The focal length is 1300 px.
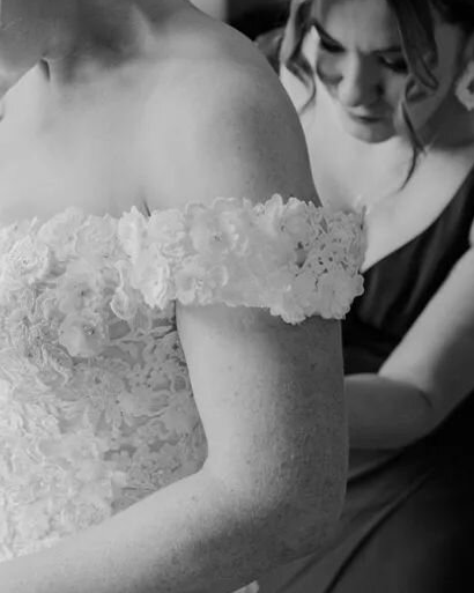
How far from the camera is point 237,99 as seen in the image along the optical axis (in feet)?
2.66

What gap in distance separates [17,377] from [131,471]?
0.11 m

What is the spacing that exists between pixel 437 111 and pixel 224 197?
0.87 metres

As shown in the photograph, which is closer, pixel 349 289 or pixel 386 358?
pixel 349 289

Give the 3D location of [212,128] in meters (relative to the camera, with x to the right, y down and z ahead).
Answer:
(-0.02, -0.10, 0.81)

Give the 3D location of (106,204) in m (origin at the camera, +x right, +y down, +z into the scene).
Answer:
(-0.09, -0.06, 0.87)

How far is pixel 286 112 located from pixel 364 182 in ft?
2.88

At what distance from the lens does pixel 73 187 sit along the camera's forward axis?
2.93 ft

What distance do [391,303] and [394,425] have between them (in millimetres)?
249

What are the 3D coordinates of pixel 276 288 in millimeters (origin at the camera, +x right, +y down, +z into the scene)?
(24, -5, 790)

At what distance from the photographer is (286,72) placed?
5.63 ft

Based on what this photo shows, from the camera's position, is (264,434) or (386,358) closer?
(264,434)

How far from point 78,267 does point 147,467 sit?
0.59 ft

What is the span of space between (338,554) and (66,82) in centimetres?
87

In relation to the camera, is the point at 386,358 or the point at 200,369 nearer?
the point at 200,369

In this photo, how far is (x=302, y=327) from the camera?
804 millimetres

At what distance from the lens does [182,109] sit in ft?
2.70

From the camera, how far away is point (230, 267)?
784 mm

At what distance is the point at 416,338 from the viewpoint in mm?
1478

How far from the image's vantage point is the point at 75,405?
916mm

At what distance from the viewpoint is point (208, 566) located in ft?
2.66
